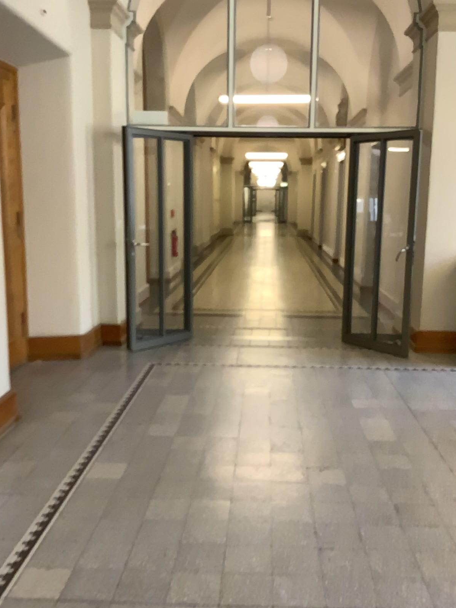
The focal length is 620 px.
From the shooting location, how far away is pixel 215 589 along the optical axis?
2394 mm

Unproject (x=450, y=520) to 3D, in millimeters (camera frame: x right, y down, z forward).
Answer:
(1042, 1013, 2879)

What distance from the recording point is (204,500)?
122 inches

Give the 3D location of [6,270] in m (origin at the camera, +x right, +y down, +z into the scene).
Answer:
(-1.67, -0.25, 4.68)

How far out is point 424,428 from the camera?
400cm

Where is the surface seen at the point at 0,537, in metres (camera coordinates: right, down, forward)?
(-0.99, 1.02, 2.74)

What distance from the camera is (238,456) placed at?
3588mm

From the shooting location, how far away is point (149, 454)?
3631mm

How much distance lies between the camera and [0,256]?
3921 millimetres

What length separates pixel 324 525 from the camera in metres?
2.83

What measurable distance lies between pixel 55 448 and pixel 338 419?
1834 millimetres

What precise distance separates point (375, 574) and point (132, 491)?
51.2 inches

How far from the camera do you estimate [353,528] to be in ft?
9.21

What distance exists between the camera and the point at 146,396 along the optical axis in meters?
4.63

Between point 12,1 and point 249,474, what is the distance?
3.31 m
